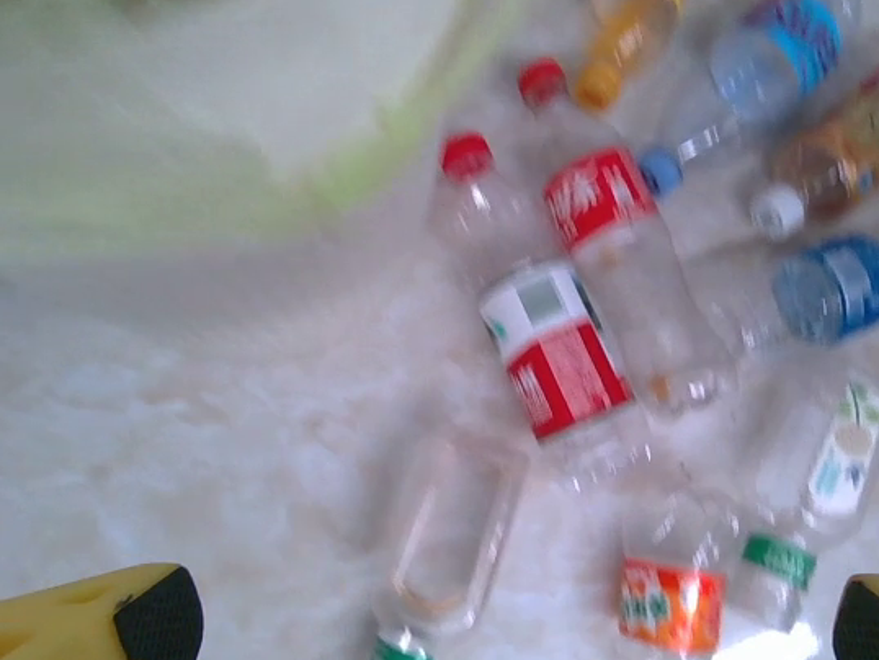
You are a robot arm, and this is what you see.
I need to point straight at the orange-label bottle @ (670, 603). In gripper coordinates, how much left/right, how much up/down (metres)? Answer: Right: 0.082 metres / down: 0.190 metres
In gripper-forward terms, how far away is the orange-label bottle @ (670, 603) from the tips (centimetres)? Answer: Approx. 18.2 centimetres
